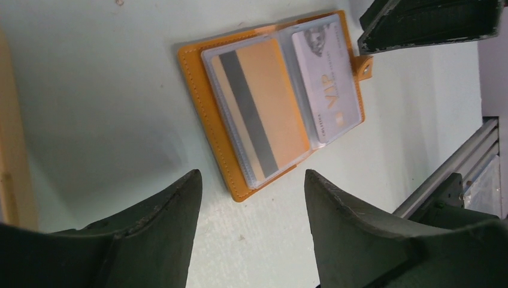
Find the depth of the pale credit card at (318, 42). Answer in cm. Round it. Return JSON.

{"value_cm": 20}

Measure the straight-line distance from the card holder at (275, 109) to the pale credit card at (318, 42). Answer in cm. Round it. Return JSON.

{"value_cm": 7}

please estimate depth for the card holder at (275, 109)
Answer in cm. Round it. Return JSON.

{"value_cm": 18}

Do you know how wide the card holder at (275, 109) is (cm)? Round it. Return JSON.

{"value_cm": 10}

